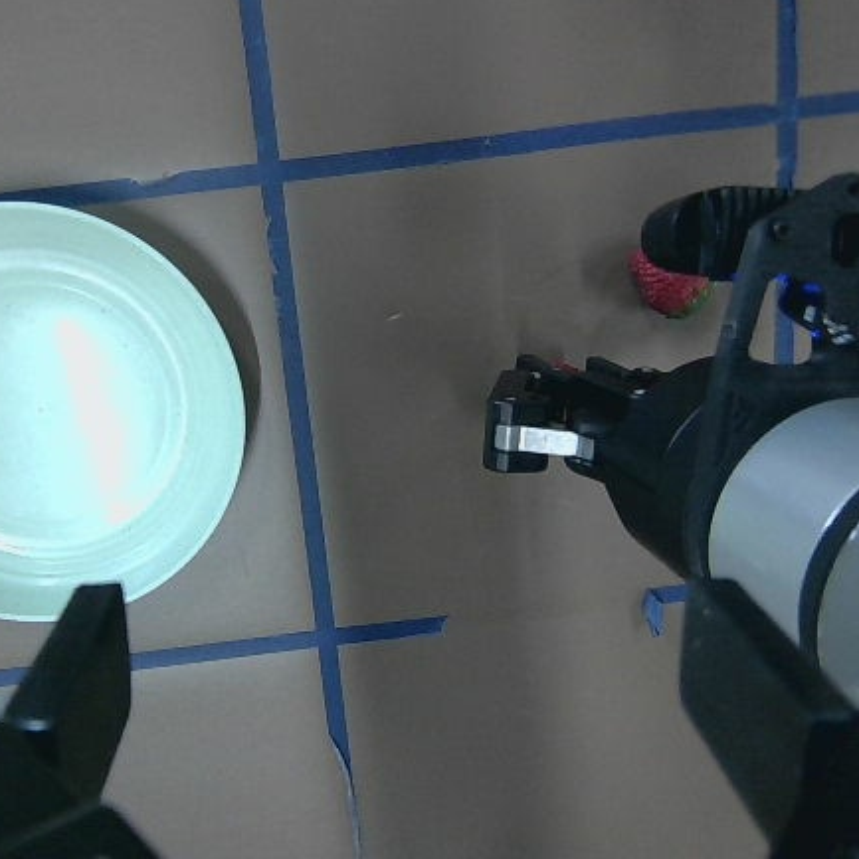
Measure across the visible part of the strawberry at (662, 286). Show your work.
True size ~ 3.4 cm
Edge pixels: (631, 273), (702, 304)
Size in pixels = sqrt((702 - 631)**2 + (304 - 273)**2) = 77 px
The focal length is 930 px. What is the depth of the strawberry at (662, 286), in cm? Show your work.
Depth = focal length * true size / size in pixels = 930 * 3.4 / 77 = 41.1 cm
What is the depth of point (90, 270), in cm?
41.8
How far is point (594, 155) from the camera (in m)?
0.425
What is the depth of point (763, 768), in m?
0.117
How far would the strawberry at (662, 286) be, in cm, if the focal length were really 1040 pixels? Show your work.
Depth = focal length * true size / size in pixels = 1040 * 3.4 / 77 = 45.9 cm
